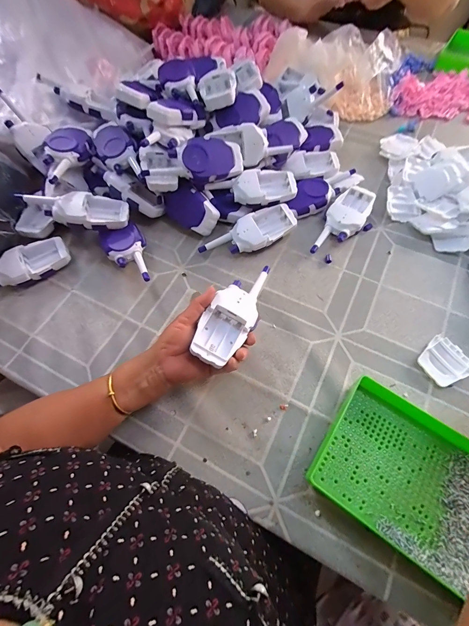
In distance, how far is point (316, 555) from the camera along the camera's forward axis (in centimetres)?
31.6

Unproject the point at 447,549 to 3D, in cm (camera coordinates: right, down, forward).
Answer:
(22.3, 24.7, 30.4)

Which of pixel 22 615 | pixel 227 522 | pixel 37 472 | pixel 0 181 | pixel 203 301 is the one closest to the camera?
pixel 22 615

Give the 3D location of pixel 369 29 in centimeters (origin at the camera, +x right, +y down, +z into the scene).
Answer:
(35.8, -75.2, 77.3)

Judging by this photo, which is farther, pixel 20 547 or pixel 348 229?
pixel 348 229

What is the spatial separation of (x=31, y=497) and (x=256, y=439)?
0.241 m

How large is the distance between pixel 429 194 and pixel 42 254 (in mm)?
653

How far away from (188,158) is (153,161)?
0.217ft

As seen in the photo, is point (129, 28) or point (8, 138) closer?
point (8, 138)

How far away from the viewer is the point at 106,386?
340 millimetres

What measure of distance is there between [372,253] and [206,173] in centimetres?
30.1

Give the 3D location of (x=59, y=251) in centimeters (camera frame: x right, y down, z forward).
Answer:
(-27.9, -9.7, 46.4)

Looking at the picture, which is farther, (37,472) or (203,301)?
(203,301)

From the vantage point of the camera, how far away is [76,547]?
18.5cm

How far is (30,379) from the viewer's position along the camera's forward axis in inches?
15.57

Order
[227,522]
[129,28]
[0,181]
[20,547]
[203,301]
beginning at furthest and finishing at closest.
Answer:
[129,28]
[0,181]
[203,301]
[227,522]
[20,547]

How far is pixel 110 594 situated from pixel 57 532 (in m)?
0.051

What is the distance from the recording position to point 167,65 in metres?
0.486

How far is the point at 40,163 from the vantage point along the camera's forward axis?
47.7cm

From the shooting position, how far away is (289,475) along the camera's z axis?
0.348m

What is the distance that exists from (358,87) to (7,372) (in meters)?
0.793

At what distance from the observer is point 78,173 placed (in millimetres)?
489

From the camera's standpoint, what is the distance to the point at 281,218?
1.609ft
